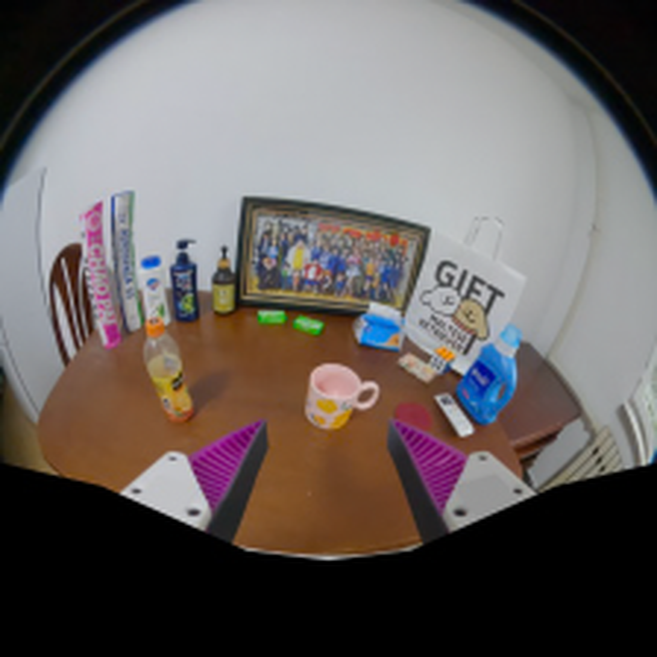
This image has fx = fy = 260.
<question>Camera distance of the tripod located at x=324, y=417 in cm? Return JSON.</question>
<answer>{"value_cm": null}</answer>
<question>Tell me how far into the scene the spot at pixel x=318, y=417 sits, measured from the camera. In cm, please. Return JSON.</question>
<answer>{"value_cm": 46.6}</answer>
